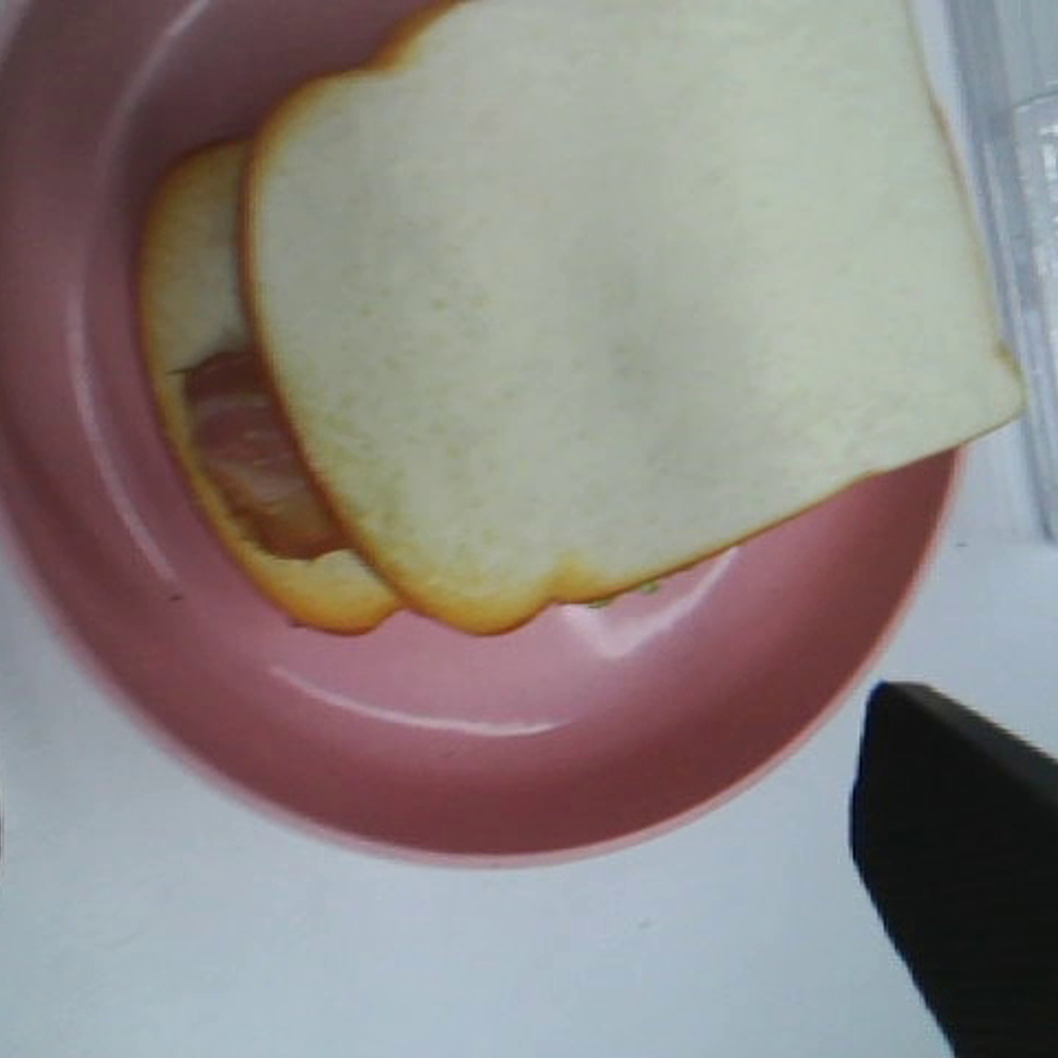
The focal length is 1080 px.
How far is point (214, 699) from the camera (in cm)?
21.7
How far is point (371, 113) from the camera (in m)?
0.180
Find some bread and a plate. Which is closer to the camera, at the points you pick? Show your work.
Bread: at (613, 276), depth ≈ 18.8 cm
Plate: at (578, 732), depth ≈ 24.9 cm
Comparison: 18.8 < 24.9
Answer: bread
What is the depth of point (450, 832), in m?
0.228
